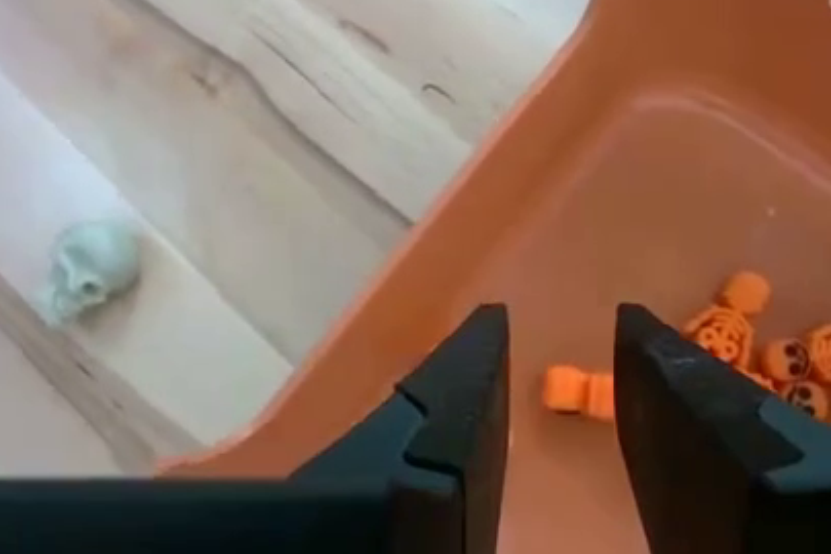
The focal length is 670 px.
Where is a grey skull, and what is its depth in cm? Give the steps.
Location: (87, 265)
Edges: (64, 231), (104, 302)
Size in pixels = √((104 − 64)² + (302 − 231)²) = 81 px
True size ≈ 2.4 cm
Depth = focal length × true size / size in pixels = 670 × 2.4 / 81 = 19.9 cm
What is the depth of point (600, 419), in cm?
18.6
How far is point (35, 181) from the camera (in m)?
0.221
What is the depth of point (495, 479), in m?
0.083
